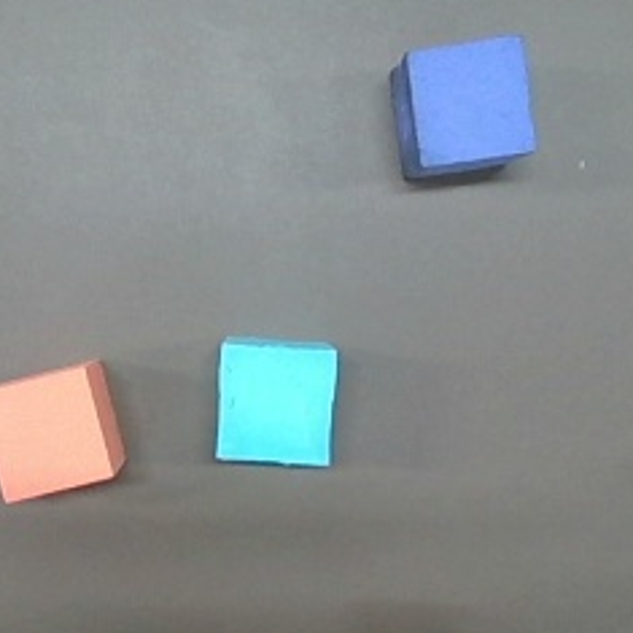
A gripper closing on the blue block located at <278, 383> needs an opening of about 5.8cm.
